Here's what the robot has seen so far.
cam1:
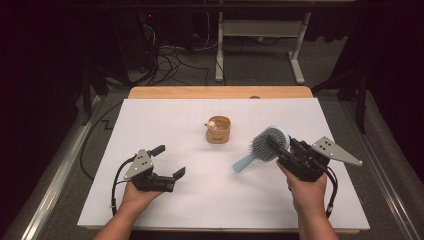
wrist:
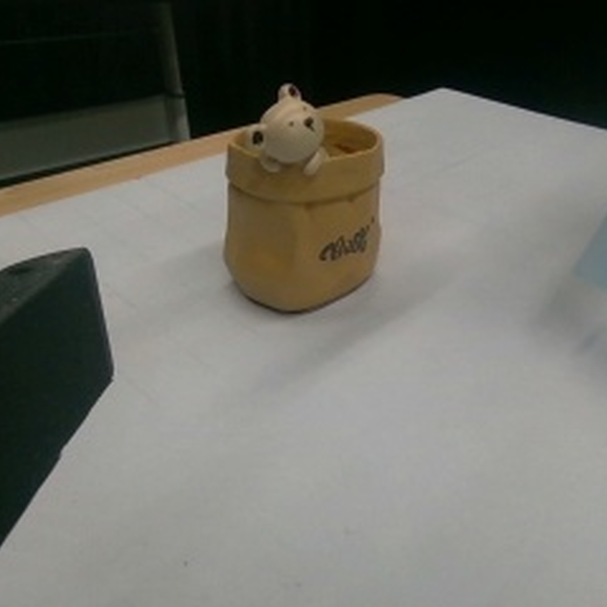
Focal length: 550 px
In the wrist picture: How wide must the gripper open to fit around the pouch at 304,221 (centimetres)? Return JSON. {"value_cm": 7.3}
